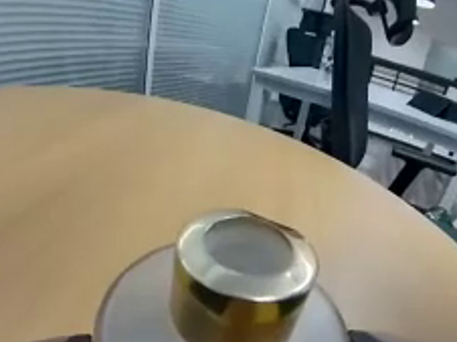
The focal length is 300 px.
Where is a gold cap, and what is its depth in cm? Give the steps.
Pixel: (241, 272)
Endpoints: (174, 255), (296, 314)
Span in pixels = √((296 - 174)² + (314 - 255)²) = 136 px
Real span ≈ 2.5 cm
Depth = focal length × real span / span in pixels = 300 × 2.5 / 136 = 5.5 cm
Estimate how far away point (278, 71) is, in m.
1.354
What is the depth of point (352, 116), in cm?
67.5
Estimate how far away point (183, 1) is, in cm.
109.5
